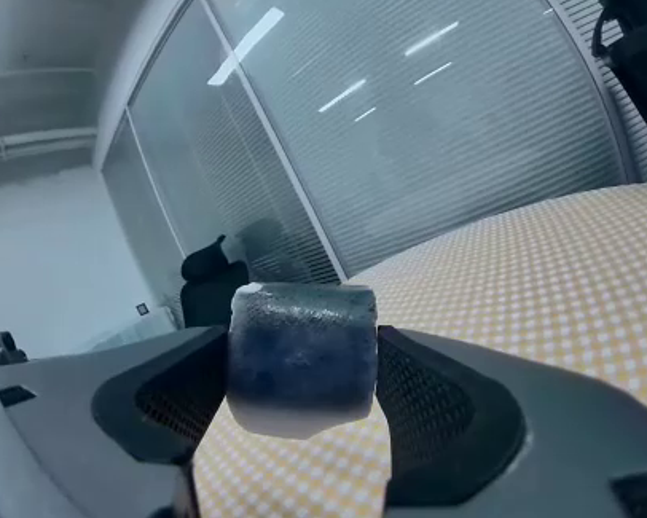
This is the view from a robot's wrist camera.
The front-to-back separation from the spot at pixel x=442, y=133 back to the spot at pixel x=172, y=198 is 69.4 cm.
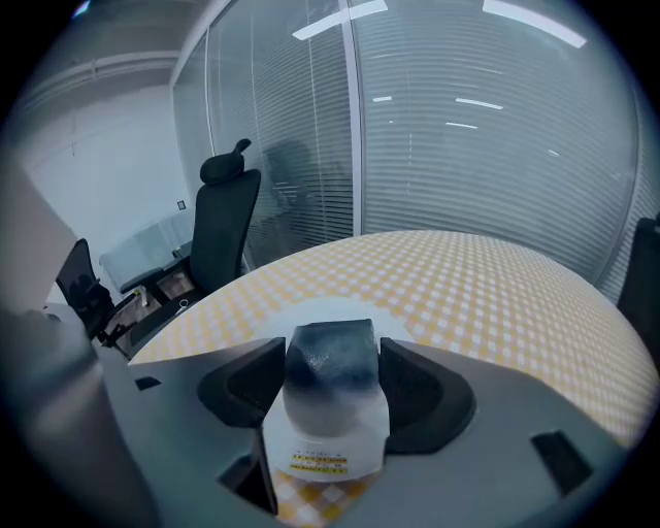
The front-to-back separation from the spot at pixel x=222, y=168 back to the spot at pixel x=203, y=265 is 8.5 cm.
